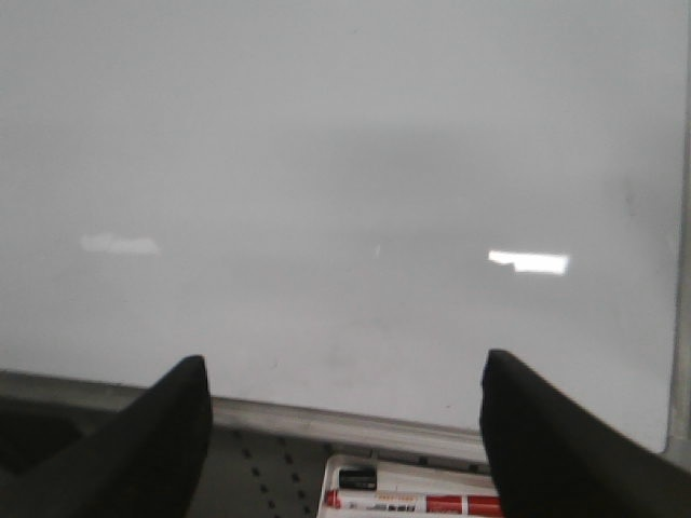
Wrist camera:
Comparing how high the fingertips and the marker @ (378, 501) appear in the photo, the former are higher.
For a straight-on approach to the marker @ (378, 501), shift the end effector 2.6 cm right and 27.2 cm down.
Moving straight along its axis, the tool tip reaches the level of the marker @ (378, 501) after 23.2 cm.
